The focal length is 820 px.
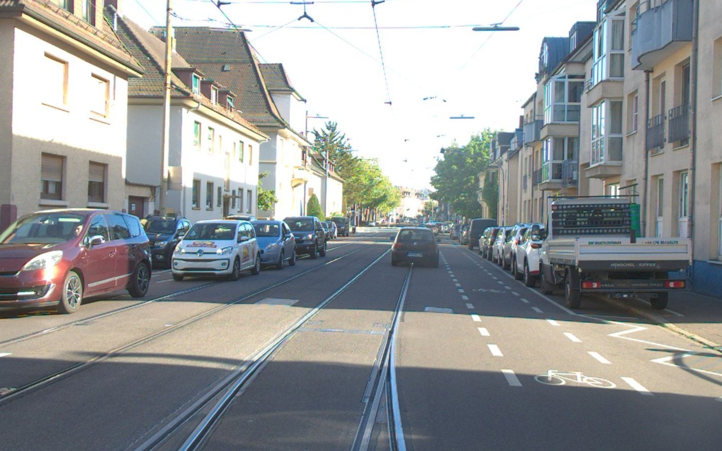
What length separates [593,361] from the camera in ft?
32.3

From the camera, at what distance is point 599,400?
7.58 metres

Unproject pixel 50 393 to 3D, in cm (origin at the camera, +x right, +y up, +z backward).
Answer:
(-266, -137, -702)

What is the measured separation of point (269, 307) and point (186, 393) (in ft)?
23.5

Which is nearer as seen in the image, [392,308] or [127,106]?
[392,308]

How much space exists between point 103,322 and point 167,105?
25553mm

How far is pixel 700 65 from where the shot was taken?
67.0ft

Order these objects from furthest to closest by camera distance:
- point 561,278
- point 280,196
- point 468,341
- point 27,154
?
point 280,196, point 27,154, point 561,278, point 468,341

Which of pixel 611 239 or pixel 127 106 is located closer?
pixel 611 239

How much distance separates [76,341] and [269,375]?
307 centimetres

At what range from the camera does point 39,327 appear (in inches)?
442

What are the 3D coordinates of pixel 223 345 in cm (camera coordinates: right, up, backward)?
(-165, -138, -989)

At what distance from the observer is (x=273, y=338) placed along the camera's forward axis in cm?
1076

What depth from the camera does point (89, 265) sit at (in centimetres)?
1335

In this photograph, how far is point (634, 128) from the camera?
2743 cm

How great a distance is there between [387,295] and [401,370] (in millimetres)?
8692

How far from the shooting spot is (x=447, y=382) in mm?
8075

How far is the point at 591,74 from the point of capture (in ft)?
116

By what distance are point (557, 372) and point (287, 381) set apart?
3061mm

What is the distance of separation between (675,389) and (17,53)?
20.7 meters

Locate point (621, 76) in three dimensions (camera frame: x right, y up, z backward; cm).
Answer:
(888, 485, -2826)

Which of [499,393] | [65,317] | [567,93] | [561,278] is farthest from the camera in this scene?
[567,93]

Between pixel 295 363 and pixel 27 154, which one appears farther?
pixel 27 154
